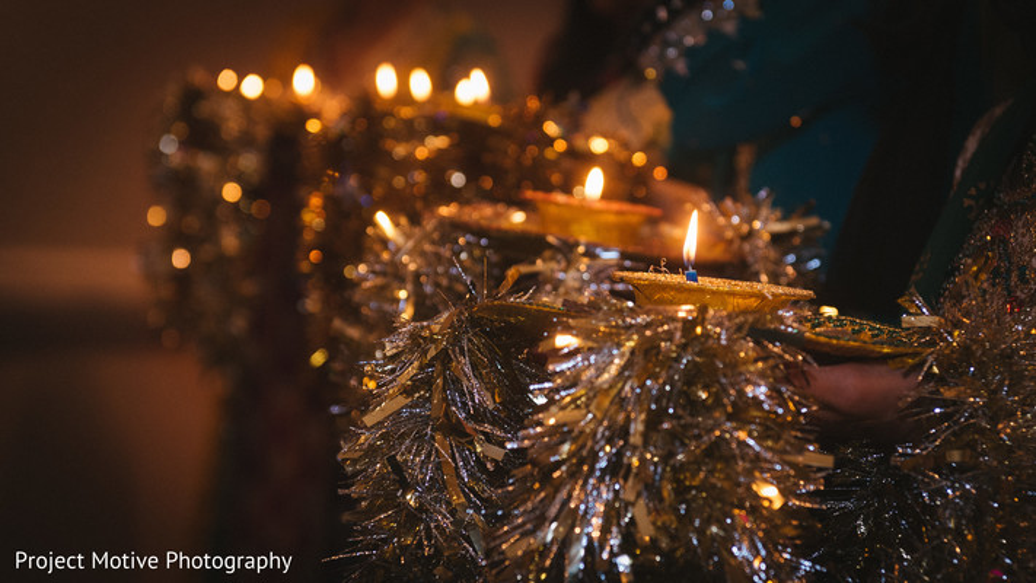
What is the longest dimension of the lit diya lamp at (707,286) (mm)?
~80 millimetres
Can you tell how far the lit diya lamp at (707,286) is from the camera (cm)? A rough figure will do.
~32 centimetres
